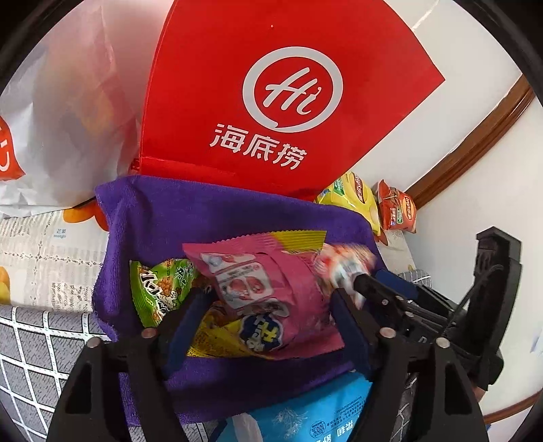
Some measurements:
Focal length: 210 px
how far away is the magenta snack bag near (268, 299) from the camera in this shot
It's about 0.123 m away.

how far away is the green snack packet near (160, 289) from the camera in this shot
It's about 0.137 m away.

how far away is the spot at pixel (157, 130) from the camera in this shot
It's about 0.145 m away.

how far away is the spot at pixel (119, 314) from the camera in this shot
It's about 0.110 m away.

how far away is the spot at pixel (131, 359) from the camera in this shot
It's about 0.055 m away.

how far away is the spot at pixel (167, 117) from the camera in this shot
It's about 0.137 m away.

